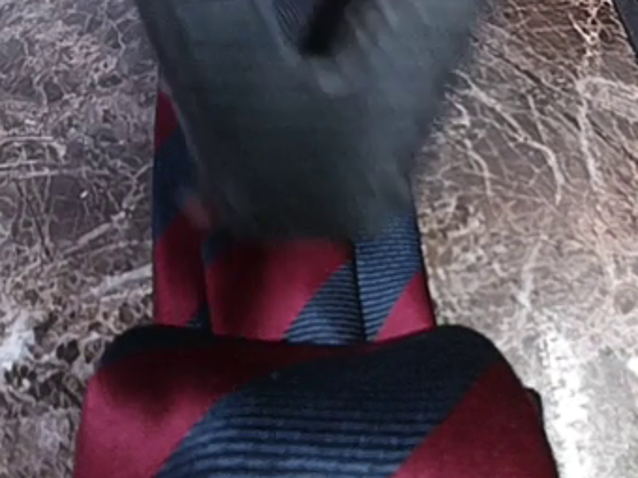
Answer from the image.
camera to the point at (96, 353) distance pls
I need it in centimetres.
I'd estimate 13.7 cm.
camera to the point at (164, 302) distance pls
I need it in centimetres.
I'd estimate 13.8 cm.
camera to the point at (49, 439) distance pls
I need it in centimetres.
I'd estimate 12.6 cm.
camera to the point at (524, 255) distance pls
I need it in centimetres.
I'd estimate 14.5 cm.
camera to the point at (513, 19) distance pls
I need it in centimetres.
I'd estimate 19.5 cm.
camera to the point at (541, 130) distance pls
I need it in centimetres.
I'd estimate 16.7 cm.
